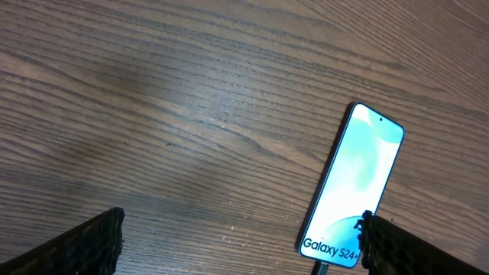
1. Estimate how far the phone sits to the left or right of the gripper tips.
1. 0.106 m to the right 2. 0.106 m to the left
1. 0.106 m to the right
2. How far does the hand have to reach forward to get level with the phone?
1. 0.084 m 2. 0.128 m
2. 0.128 m
